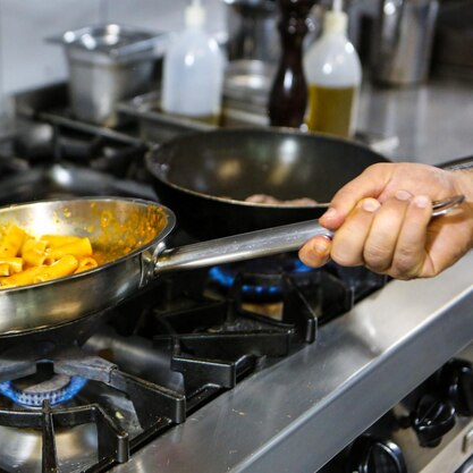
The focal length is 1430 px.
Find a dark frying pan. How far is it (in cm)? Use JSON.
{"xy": [250, 171], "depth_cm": 145.5}
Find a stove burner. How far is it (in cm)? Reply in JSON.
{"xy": [259, 276], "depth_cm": 126.7}
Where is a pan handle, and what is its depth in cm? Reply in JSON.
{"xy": [258, 243], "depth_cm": 109.7}
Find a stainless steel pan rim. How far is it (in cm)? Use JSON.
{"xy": [14, 289], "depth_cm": 104.6}
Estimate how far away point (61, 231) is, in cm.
123.0
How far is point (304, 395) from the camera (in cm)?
112.4
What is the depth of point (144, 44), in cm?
172.1
